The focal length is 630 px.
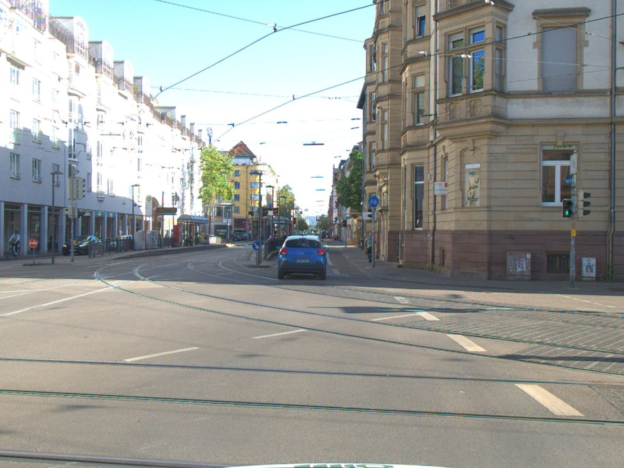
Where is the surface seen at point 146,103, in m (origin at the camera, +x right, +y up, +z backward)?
(-19.12, 14.36, -72.86)

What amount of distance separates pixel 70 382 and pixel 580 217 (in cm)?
1944

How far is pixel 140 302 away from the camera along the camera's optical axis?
1510cm

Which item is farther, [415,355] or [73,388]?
[415,355]

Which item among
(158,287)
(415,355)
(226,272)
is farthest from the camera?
(226,272)

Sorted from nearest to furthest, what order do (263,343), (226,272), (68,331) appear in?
(263,343)
(68,331)
(226,272)

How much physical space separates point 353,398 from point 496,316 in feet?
23.1

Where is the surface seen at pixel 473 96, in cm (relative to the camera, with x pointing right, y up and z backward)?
(577, 469, -2254)

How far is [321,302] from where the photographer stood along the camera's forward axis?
1517 cm

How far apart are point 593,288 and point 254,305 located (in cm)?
1185

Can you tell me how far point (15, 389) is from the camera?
7085mm

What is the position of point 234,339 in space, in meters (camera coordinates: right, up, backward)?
(-1.24, -1.61, -10.12)

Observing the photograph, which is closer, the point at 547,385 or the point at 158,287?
the point at 547,385

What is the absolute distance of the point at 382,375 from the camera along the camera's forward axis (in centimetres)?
777

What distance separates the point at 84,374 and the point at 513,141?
60.9 ft

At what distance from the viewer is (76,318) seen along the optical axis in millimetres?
12385

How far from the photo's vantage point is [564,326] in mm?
13164

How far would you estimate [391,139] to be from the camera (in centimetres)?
3756

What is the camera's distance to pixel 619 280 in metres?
22.0

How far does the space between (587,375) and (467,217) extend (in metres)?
15.9

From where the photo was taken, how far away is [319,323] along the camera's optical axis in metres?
11.9

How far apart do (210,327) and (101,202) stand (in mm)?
51286

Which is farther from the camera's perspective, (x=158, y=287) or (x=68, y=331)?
(x=158, y=287)
